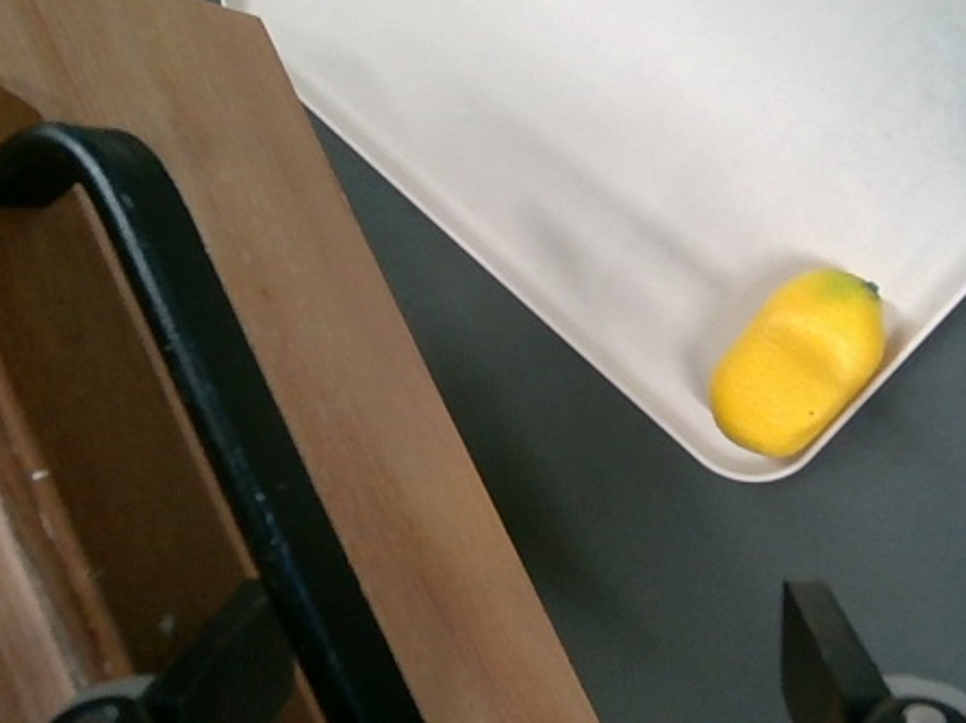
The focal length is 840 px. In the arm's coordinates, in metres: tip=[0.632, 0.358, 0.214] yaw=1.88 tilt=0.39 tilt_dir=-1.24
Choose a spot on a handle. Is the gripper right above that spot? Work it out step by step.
Handle: at (367, 708)
Going straight down, the gripper lands at: (738, 382)
Offset right in the image ≈ -0.011 m
Offset up in the image ≈ -0.004 m
Image right, in the arm's axes = (cos(yaw), sin(yaw)) = (cos(1.88), sin(1.88)) = (-0.304, 0.953)
Image up, in the arm's axes = (-sin(yaw), cos(yaw)) = (-0.953, -0.304)
Move = offset right × image right + offset up × image up = -0.011 × (-0.304, 0.953) + (-0.004) × (-0.953, -0.304) = (0.007, -0.009) m
Goal = tip + move = (0.632, 0.358) + (0.007, -0.009) = (0.639, 0.349) m
Distance to move = √(0.007² + (-0.009)²) = 0.011 m
Lined up (within 0.02 m)? 0.011 < 0.02, so yes
